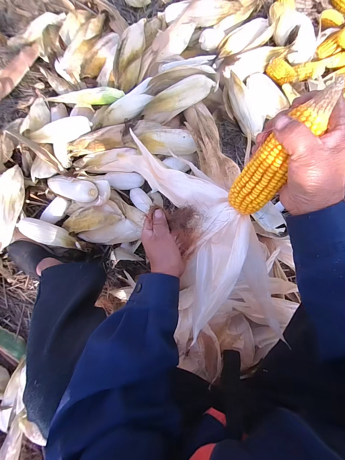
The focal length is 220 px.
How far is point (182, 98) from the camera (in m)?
0.55
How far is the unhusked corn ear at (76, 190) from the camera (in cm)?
60.9
